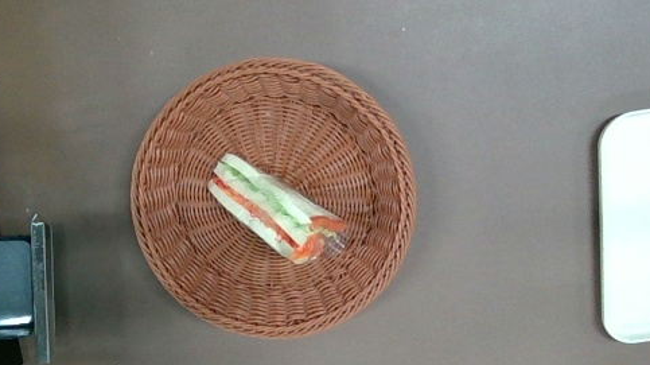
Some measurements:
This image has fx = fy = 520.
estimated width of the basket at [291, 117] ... 29 centimetres
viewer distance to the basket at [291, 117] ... 55 centimetres
